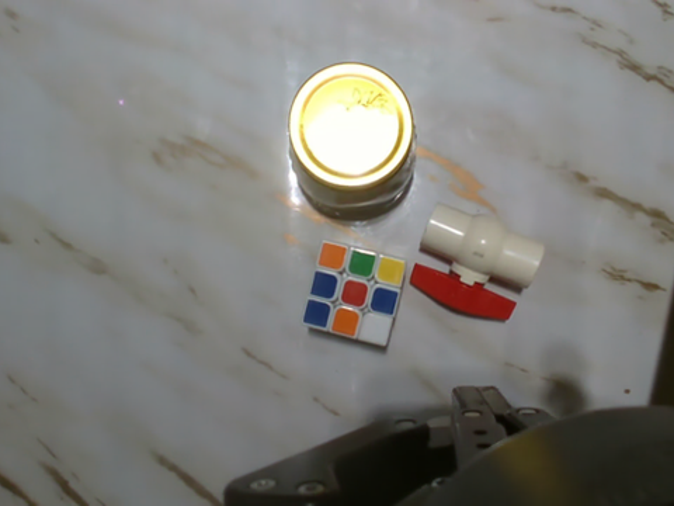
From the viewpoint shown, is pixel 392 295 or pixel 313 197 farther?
pixel 313 197

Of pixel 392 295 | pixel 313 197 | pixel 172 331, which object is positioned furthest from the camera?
pixel 172 331

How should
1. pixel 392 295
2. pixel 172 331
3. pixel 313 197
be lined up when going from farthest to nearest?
pixel 172 331 > pixel 313 197 > pixel 392 295

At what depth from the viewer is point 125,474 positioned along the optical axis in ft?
1.462

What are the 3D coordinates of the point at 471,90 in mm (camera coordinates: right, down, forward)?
(94, -114, 443)

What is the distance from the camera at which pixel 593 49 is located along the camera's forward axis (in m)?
0.440

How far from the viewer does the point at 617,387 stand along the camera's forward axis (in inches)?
16.97

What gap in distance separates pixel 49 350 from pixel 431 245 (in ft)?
0.896

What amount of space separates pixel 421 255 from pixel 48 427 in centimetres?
28.4

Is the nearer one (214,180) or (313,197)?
(313,197)

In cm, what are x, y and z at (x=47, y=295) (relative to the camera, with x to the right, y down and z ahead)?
(-20.1, 3.0, 45.3)

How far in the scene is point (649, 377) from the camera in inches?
16.93

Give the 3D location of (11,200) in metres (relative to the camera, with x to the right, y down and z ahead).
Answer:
(-0.226, -0.037, 0.457)

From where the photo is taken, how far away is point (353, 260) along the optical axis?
1.272ft

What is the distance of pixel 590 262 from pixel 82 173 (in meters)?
0.360

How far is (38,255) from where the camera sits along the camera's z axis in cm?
45.4

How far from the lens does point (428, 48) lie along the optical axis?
1.463ft

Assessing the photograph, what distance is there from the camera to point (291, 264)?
44.5 centimetres

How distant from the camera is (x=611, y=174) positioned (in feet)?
1.432

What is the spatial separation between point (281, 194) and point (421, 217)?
100 millimetres

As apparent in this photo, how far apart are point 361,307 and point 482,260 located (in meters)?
0.086

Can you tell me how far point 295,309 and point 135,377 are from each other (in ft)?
0.392
